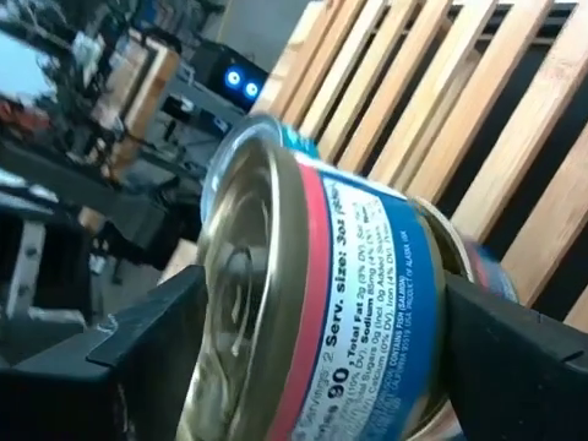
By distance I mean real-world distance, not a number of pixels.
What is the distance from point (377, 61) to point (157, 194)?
1.282ft

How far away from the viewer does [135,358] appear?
0.06 m

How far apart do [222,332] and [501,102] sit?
0.16 meters

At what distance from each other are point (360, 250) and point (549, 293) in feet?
0.31

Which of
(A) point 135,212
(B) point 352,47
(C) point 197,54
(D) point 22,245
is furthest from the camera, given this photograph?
(C) point 197,54

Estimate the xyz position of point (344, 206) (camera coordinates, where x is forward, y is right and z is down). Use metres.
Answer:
(0.090, 0.011, -0.003)

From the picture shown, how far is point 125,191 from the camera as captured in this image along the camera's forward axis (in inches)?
20.66

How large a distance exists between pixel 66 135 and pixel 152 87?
346 mm

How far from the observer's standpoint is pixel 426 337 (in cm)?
8.8

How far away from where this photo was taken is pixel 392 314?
0.09m

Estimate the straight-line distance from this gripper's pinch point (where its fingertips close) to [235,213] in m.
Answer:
0.03

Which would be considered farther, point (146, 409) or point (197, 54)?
point (197, 54)

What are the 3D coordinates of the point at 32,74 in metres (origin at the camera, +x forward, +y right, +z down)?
(3.519, -2.381, -1.332)

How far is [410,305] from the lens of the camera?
0.285ft

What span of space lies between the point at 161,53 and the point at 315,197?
1.59 m

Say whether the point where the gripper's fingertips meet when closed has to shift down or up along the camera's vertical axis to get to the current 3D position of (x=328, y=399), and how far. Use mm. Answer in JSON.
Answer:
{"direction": "down", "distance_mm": 19}

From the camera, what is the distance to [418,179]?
189 mm

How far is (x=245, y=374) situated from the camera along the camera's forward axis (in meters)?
0.09

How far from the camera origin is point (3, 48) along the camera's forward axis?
340.5cm

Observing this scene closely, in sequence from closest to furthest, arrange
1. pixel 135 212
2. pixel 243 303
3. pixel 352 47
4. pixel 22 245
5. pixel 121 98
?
pixel 243 303 → pixel 22 245 → pixel 352 47 → pixel 135 212 → pixel 121 98

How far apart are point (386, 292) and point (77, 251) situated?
0.648 ft

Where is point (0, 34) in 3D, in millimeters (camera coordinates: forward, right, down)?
(3400, -2591, -1638)

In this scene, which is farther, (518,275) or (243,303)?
(518,275)

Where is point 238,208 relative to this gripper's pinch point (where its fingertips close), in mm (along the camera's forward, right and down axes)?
(5, -23, -21)

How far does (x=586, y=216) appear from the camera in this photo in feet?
0.44

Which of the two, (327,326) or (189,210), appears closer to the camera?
(327,326)

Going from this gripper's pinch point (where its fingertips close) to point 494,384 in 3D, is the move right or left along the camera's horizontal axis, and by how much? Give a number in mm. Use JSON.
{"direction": "right", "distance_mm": 30}
